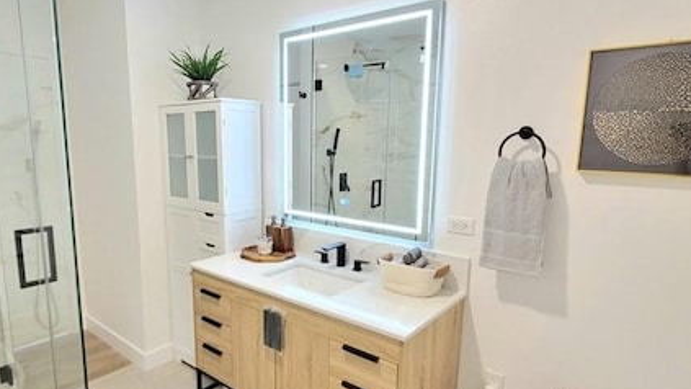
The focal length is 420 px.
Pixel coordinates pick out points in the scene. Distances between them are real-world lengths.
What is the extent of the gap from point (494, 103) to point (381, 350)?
107 cm

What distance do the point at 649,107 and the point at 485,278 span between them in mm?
834

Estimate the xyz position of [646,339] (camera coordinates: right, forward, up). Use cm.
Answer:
(104, 160, -51)

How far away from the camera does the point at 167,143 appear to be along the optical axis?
2643mm

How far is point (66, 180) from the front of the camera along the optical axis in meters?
1.36

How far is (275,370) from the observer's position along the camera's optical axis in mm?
1873

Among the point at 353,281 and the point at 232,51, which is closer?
the point at 353,281

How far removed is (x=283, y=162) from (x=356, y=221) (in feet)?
1.97

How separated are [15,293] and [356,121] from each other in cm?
191

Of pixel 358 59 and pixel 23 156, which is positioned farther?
pixel 358 59

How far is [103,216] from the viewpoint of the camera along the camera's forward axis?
288 cm

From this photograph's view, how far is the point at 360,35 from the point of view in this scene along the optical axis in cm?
215

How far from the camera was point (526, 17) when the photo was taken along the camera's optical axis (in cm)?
172

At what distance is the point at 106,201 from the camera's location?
2.82 meters

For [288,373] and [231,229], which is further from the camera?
[231,229]

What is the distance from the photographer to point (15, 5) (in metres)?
1.55

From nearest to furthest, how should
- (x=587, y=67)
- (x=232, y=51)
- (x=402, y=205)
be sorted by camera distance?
(x=587, y=67)
(x=402, y=205)
(x=232, y=51)

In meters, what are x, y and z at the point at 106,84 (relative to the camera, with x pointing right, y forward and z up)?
(-1.55, 2.62, 0.72)

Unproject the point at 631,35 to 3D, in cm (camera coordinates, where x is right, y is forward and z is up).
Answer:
(93, 155, 52)

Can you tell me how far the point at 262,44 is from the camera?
2.50m

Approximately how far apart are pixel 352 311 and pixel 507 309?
0.66 m

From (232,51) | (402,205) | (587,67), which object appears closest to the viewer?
(587,67)

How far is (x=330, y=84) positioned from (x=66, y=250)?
149 cm
